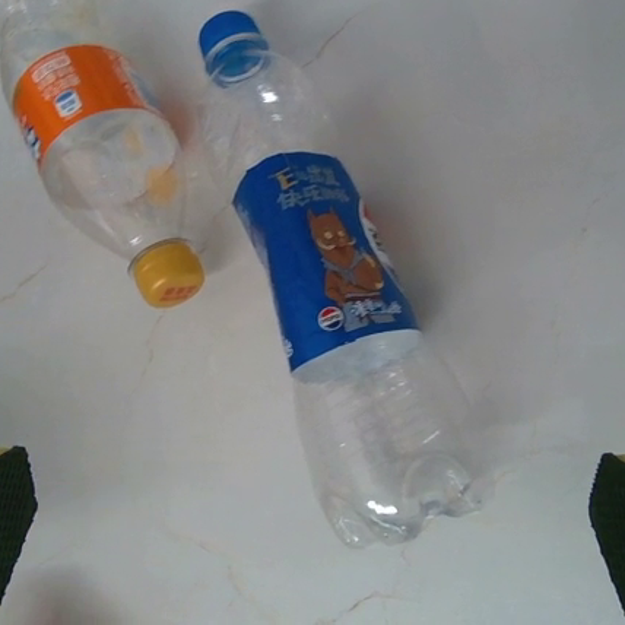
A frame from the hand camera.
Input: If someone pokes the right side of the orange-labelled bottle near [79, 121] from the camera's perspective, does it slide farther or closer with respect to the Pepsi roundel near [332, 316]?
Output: farther
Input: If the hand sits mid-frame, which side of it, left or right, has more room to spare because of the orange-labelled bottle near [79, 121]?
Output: right
